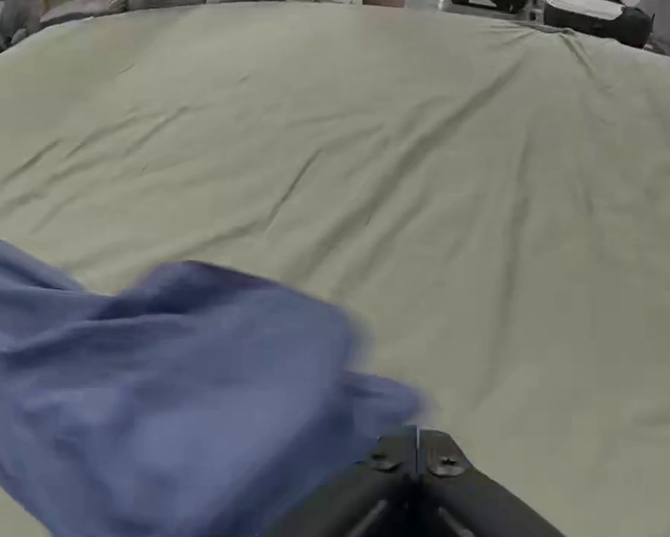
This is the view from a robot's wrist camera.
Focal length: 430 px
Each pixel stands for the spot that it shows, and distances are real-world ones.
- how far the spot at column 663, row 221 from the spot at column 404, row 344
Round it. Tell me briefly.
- 0.27m or so.
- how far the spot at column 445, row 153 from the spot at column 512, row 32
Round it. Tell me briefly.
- 0.55m or so.
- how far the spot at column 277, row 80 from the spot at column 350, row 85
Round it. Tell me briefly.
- 0.10m or so.
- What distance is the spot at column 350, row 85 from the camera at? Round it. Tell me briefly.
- Around 0.51m.
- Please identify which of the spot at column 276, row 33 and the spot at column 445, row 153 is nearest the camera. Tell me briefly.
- The spot at column 445, row 153 is in front.
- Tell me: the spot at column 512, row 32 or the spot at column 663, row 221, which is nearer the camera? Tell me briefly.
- Pretty sure it's the spot at column 663, row 221.
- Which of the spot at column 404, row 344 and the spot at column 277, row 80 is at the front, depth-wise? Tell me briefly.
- That would be the spot at column 404, row 344.
